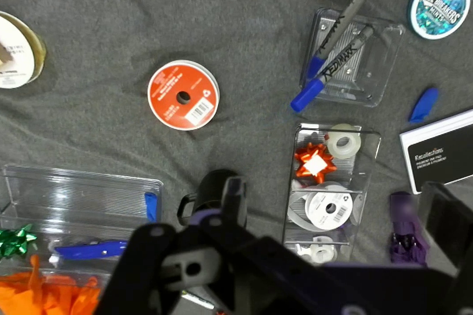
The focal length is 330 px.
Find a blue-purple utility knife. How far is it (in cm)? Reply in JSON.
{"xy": [90, 249], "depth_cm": 55.2}
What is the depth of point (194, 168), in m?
0.554
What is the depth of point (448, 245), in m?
0.136
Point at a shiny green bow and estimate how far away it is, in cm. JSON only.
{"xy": [13, 242], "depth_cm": 52.9}
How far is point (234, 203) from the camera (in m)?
0.131
